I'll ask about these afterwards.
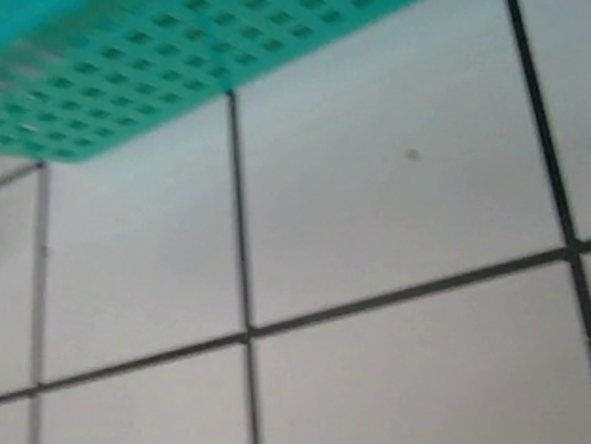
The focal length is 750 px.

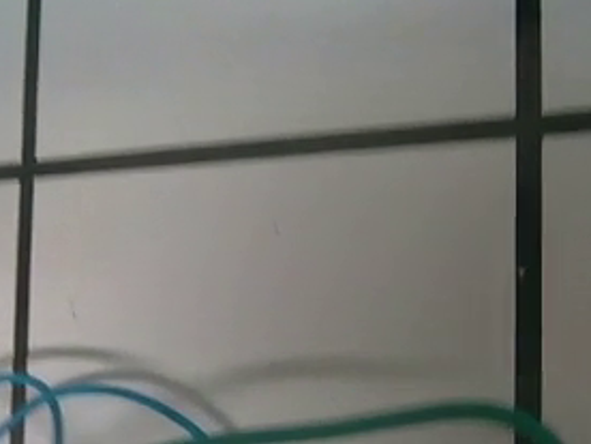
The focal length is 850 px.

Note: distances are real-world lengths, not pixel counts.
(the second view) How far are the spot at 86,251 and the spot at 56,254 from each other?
around 0.008 meters
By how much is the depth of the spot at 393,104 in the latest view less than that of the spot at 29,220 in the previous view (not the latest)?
0.165 meters
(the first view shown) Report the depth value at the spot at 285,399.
around 0.219 meters
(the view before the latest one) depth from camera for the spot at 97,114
around 0.255 meters
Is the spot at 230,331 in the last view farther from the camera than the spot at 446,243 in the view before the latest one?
no
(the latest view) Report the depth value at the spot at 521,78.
around 0.140 meters
